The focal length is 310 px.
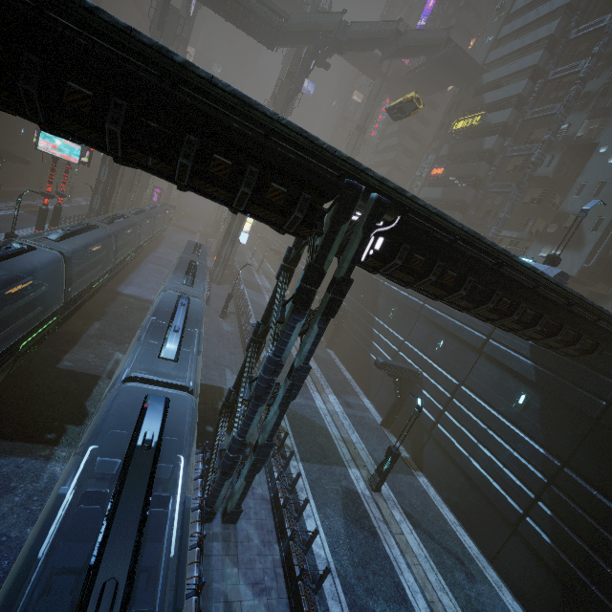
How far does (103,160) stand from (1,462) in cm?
2964

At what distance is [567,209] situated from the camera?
1111 inches

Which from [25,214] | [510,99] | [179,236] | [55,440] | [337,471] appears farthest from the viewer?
[179,236]

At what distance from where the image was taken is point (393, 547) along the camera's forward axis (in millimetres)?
12953

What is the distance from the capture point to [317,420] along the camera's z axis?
19.5m

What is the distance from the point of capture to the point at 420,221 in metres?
8.20

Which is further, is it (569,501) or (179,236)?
(179,236)

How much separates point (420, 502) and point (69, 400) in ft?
60.1

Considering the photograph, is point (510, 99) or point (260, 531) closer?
point (260, 531)

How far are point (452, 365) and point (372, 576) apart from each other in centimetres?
1230

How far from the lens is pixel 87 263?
18266 millimetres

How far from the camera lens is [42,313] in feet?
50.0

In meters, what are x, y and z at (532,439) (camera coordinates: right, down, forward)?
(10.75, 6.34, 14.55)

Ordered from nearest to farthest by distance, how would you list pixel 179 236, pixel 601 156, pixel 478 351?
pixel 478 351
pixel 601 156
pixel 179 236

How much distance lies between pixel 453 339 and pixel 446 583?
12.5m

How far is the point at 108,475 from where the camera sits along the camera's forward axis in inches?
277

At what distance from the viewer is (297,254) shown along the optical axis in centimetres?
1085

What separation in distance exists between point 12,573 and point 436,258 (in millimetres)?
14832

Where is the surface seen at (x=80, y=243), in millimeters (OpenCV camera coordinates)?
(-15213, -4231, 20672)

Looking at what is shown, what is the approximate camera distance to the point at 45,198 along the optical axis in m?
23.2

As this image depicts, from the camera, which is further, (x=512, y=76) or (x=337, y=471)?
(x=512, y=76)

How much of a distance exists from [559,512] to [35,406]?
2257 cm

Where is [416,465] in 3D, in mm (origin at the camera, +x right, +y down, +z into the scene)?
(7021, 10122, 19453)
